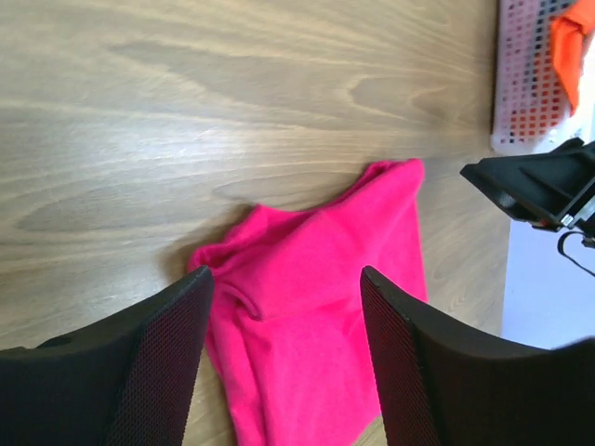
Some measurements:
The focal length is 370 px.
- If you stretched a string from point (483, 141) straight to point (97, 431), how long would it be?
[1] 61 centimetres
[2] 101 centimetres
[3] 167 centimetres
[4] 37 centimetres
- [1] 61 centimetres
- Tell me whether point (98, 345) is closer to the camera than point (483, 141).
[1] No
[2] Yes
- [2] Yes
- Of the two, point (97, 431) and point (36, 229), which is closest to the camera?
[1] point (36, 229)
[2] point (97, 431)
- [2] point (97, 431)
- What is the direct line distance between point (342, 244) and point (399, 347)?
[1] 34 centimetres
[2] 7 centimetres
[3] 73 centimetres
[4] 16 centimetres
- [4] 16 centimetres
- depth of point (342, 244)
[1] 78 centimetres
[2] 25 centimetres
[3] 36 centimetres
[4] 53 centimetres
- [2] 25 centimetres
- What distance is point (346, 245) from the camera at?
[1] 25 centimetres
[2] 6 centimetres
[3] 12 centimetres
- [1] 25 centimetres
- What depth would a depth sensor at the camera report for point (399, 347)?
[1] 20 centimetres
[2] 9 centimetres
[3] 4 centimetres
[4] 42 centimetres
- [2] 9 centimetres
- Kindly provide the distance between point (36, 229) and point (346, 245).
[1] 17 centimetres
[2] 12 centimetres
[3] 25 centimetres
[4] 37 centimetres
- [1] 17 centimetres
